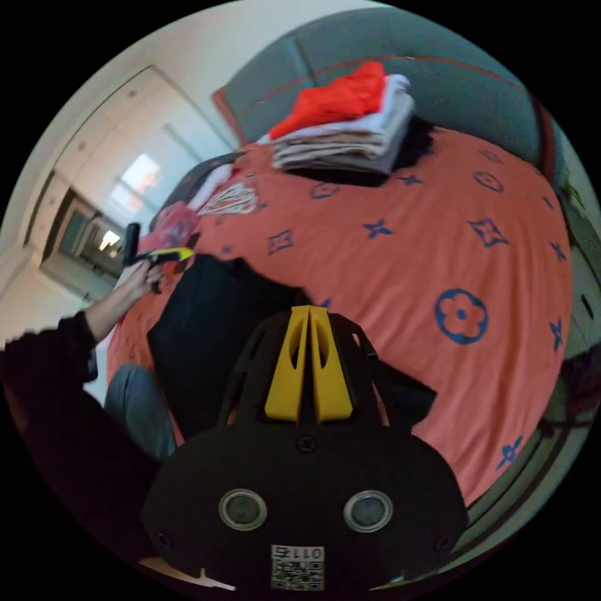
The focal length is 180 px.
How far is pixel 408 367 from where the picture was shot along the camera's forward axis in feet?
0.670

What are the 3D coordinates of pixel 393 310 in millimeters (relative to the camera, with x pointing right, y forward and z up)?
(137, 244, -4)

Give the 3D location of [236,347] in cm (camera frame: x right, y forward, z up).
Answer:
(-13.0, 33.1, -7.8)

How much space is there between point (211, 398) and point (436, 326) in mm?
419

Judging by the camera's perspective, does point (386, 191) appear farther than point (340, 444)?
Yes

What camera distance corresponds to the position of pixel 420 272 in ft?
0.799

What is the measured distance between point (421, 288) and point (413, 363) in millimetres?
115

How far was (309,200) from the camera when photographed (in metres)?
0.441

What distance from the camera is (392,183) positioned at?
0.339 meters

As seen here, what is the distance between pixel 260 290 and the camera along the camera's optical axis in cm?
36.3

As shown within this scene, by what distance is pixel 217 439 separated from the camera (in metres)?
0.044

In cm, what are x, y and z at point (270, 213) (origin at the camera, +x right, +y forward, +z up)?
(-9.7, 48.8, 28.7)

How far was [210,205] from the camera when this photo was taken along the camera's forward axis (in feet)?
2.624

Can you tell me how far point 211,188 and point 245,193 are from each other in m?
0.533

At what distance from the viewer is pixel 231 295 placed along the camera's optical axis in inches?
15.44

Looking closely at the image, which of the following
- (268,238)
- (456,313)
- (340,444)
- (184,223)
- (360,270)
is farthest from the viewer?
(184,223)

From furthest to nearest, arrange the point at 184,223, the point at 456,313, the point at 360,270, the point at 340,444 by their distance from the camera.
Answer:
1. the point at 184,223
2. the point at 360,270
3. the point at 456,313
4. the point at 340,444

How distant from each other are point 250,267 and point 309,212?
0.207m

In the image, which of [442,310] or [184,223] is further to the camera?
[184,223]

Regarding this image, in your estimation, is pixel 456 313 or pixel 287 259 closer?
pixel 456 313

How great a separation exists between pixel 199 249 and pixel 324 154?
574mm

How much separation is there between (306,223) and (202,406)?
0.484 m

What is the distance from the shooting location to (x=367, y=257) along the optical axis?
29.6 cm
